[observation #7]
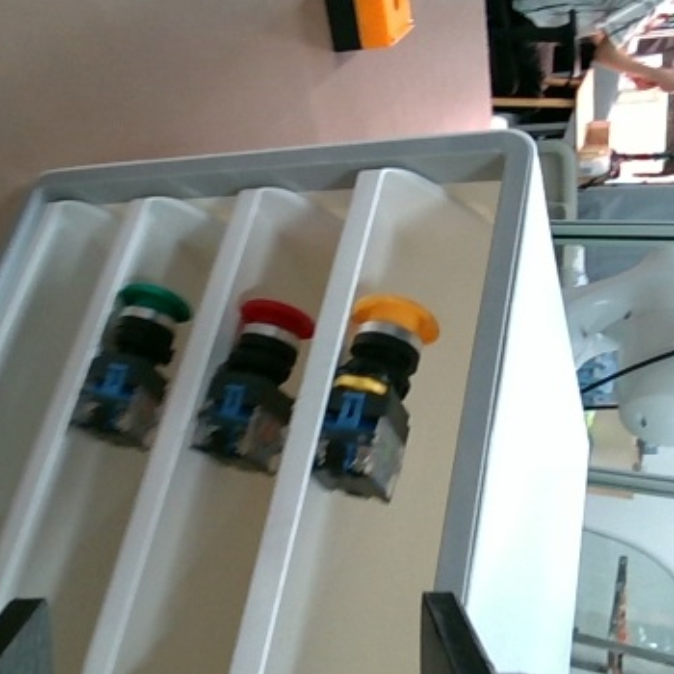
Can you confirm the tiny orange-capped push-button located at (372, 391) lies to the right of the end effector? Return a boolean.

True

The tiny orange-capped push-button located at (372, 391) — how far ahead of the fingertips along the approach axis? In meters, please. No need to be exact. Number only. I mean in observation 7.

0.13

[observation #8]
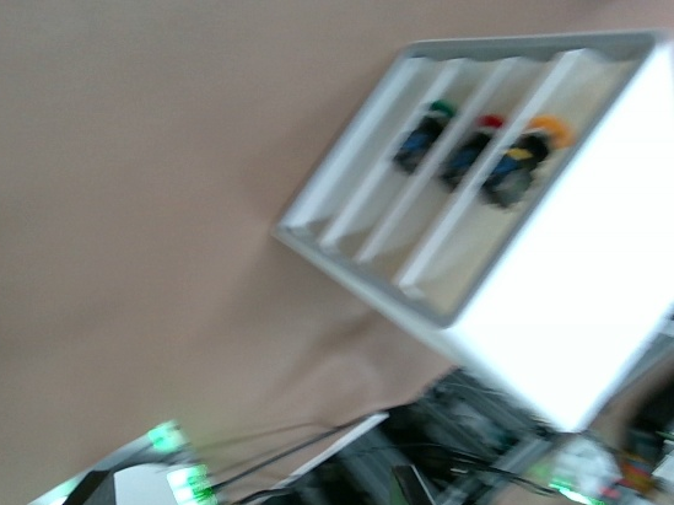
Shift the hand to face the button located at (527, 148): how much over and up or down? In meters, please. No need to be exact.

right: 0.22, up: 0.17

